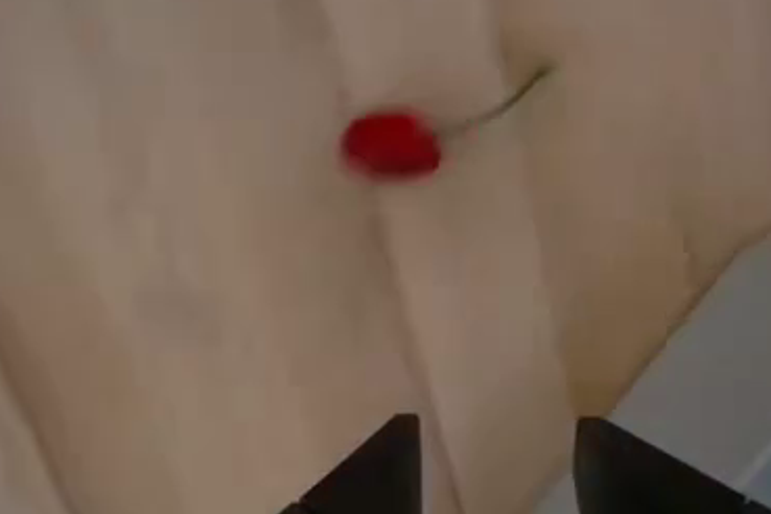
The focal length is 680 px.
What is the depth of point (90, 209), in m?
0.21
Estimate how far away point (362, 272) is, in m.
0.22
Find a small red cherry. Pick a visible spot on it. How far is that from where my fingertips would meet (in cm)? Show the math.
Where the fingertips would meet: at (500, 452), depth ≈ 11.0 cm
Small red cherry: at (393, 143), depth ≈ 20.2 cm
Ahead = object depth - fingertip depth = 20.2 - 11.0 = 9.2 cm
Right of the fingertips ≈ -2.3 cm
Down from the fingertips ≈ -7.6 cm
Total distance = √(ahead² + right² + down²) = √(9.2² + (-2.3)² + (-7.6)²) = 12.2 cm
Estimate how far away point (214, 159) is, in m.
0.21
